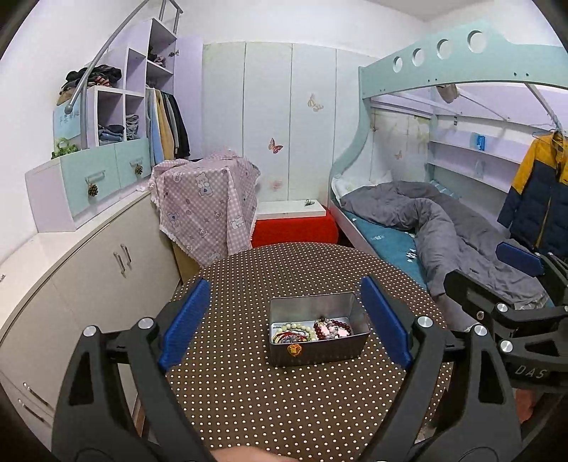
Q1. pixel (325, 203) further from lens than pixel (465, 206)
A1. yes

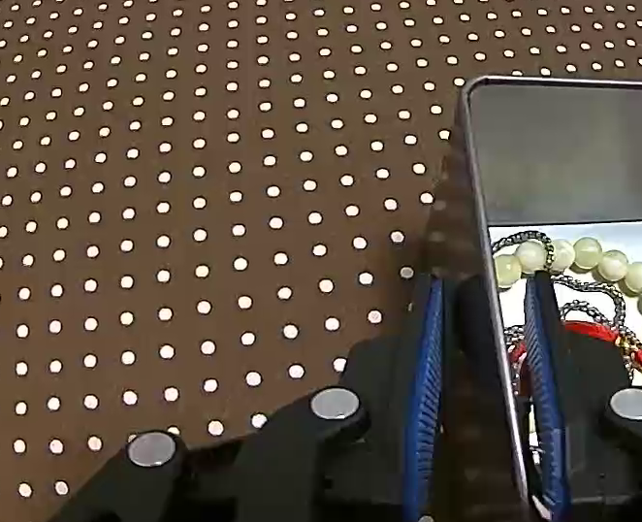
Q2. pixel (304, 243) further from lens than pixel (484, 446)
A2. yes

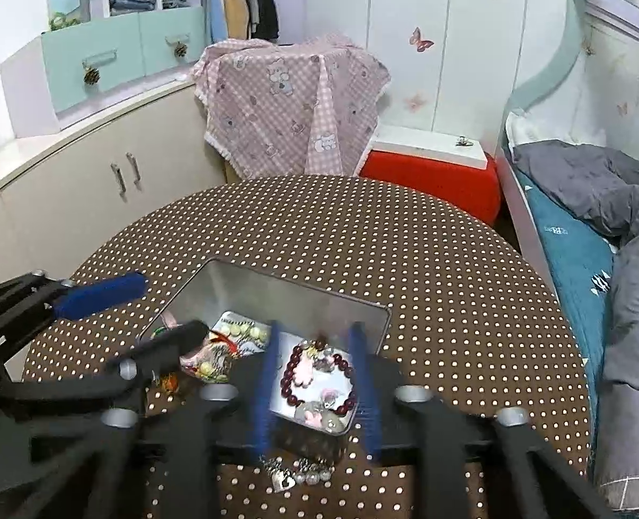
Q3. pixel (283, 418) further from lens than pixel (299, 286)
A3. no

